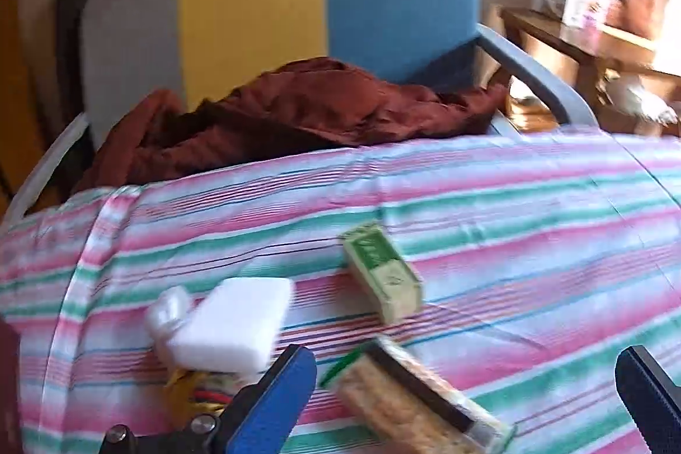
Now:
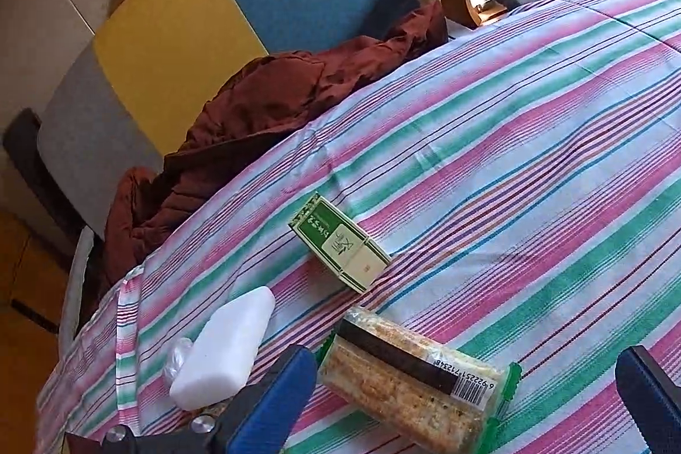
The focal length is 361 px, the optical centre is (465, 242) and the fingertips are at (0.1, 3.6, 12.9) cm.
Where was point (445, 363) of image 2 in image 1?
[464, 407]
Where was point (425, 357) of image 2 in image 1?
[447, 398]
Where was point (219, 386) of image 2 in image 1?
[228, 361]
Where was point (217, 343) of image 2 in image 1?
[233, 317]
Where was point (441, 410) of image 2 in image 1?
[450, 445]
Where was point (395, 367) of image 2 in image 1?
[419, 398]
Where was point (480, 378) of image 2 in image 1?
[491, 427]
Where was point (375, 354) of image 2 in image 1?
[402, 382]
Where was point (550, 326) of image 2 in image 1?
[545, 403]
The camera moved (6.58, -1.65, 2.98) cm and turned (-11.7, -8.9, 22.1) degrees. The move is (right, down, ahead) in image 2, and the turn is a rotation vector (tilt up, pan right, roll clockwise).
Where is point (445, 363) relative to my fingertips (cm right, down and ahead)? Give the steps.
Match in image 1: (464, 407)
Lens distortion: small
Without the rotation = (464, 407) rotated by (11.7, 8.9, -22.1) degrees = (564, 307)
Disparity in x = 564 - 445 = 119 px
Pixels from centre = 564 - 465 = 99 px
Depth = (focal length * move right - pixels from centre * move ahead) / disparity = (361 * 6.58 - 99 * 2.98) / 119 = (2375.38 - 295.02) / 119 = 2080.36 / 119 = 17.5 cm
Right of the camera: about -1.0 cm
Down from the camera: about 6.1 cm
From the fingertips = (right, down, depth) - fingertips = (-1.0, 6.1, 17.5) - (0.1, 3.6, 12.9) = (-1.1, 2.5, 4.6) cm
If I closed now, would that point be between the fingertips? no
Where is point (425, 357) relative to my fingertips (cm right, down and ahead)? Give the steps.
Match in image 1: (447, 398)
Lens distortion: small
Without the rotation = (447, 398) rotated by (11.7, 8.9, -22.1) degrees = (545, 305)
Disparity in x = 545 - 425 = 120 px
Pixels from centre = 545 - 465 = 80 px
Depth = (focal length * move right - pixels from centre * move ahead) / disparity = (361 * 6.58 - 80 * 2.98) / 120 = (2375.38 - 238.4) / 120 = 2136.98 / 120 = 17.8 cm
Right of the camera: about -2.0 cm
Down from the camera: about 5.9 cm
From the fingertips = (right, down, depth) - fingertips = (-2.0, 5.9, 17.8) - (0.1, 3.6, 12.9) = (-2.1, 2.3, 4.9) cm
If I closed now, would that point be between the fingertips? no
